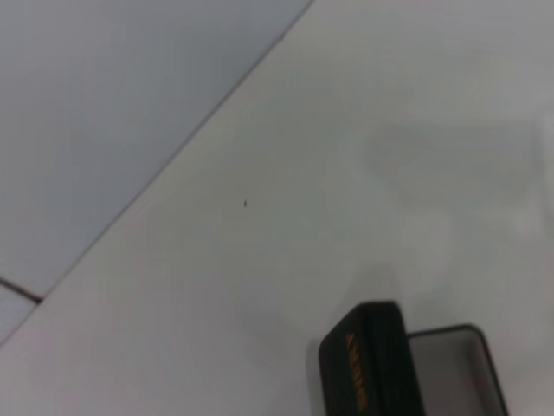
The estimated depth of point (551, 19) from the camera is 21 inches.
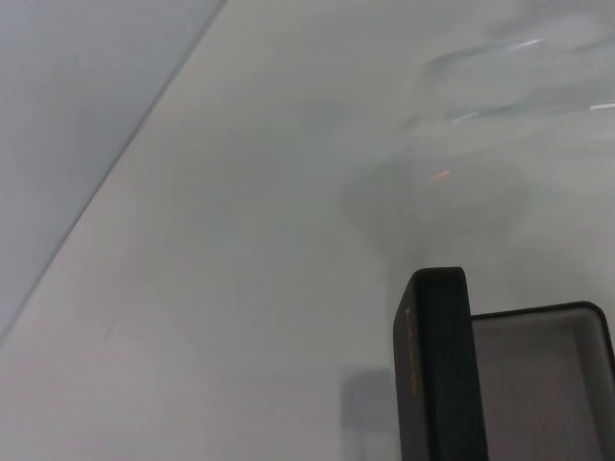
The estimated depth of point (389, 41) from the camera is 19 inches.
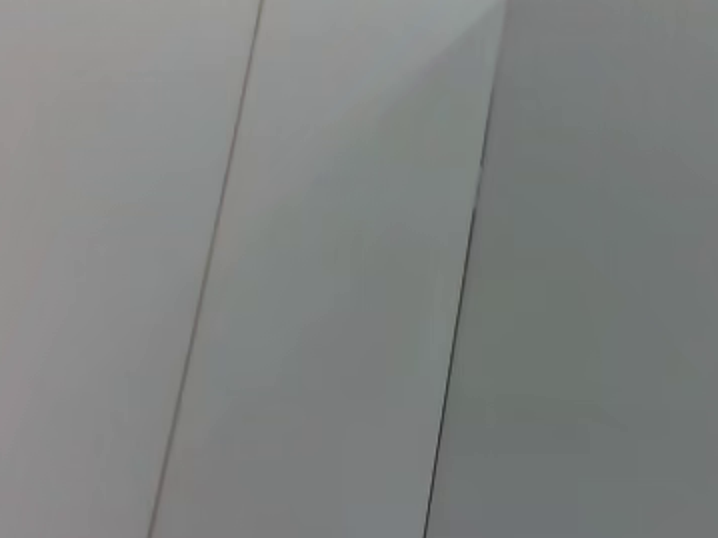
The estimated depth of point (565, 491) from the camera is 40 inches.
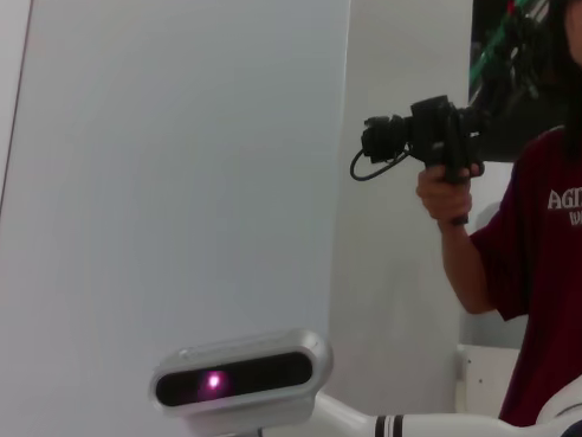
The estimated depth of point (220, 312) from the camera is 32 inches.
